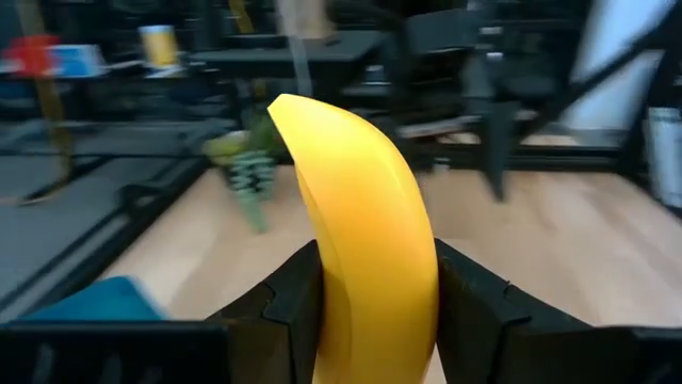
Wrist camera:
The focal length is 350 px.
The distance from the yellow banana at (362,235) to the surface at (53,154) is 3.67 m.
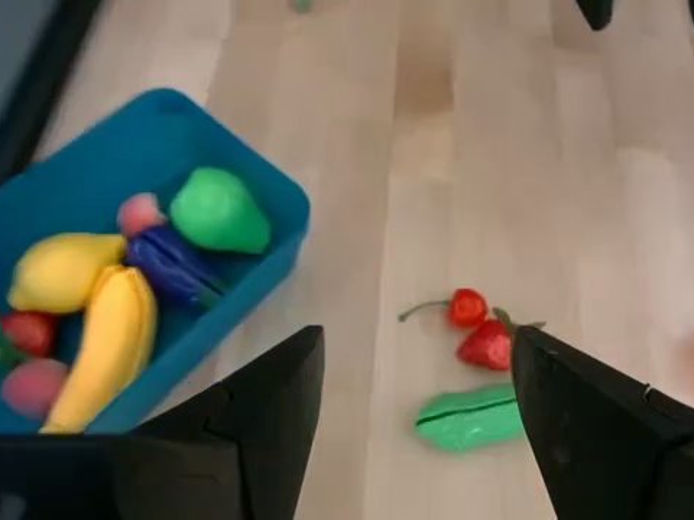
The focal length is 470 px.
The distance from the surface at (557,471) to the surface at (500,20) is 0.43 m.
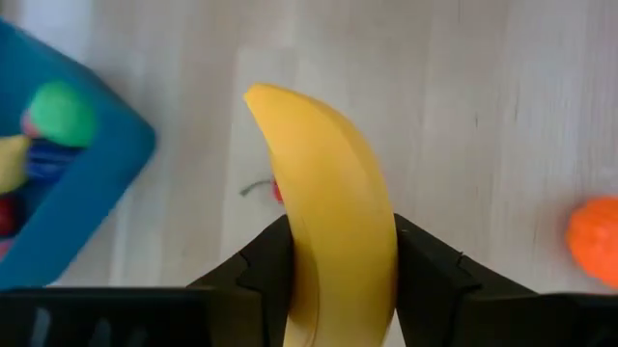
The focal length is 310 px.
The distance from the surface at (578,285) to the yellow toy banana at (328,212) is 0.20 m.
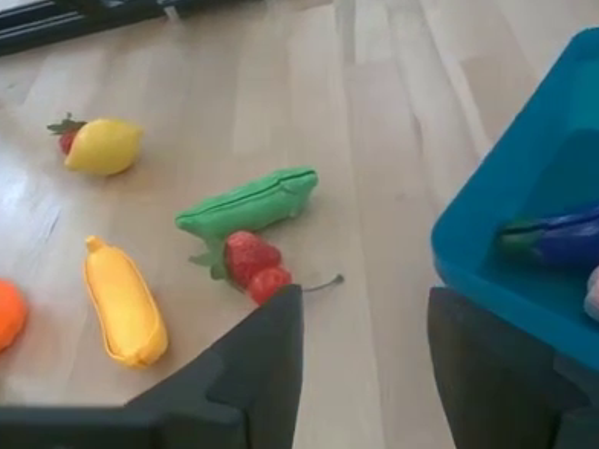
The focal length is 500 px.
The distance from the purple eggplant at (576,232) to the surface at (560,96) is 0.09 m.
